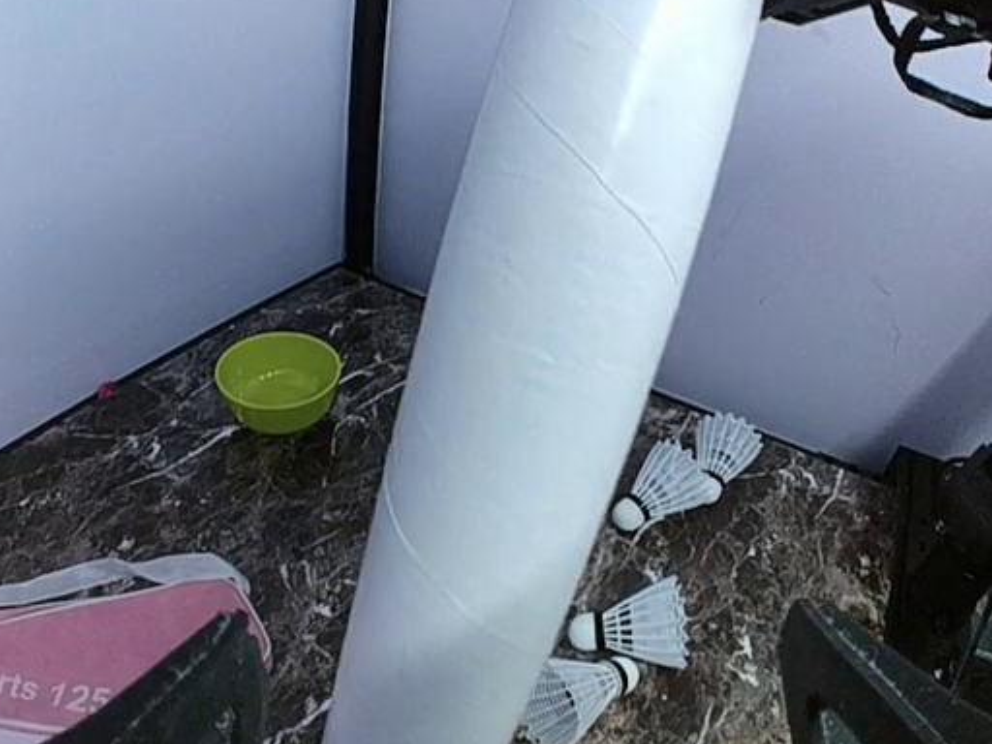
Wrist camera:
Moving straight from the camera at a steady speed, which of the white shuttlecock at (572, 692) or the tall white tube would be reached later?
the white shuttlecock

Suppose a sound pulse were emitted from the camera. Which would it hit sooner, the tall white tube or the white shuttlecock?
the tall white tube

